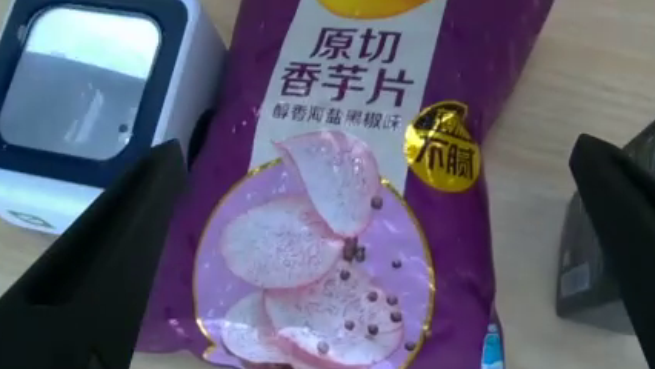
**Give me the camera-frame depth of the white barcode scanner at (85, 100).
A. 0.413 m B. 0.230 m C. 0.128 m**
B

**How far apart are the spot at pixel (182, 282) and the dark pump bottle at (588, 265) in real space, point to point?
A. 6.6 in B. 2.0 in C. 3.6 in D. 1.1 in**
A

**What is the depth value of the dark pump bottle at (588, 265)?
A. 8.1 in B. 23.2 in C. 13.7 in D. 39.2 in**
A

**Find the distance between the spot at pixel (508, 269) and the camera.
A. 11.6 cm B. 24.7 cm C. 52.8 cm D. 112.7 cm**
B

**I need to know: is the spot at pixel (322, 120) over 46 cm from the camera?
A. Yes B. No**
B

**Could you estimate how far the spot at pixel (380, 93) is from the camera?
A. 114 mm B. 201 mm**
B

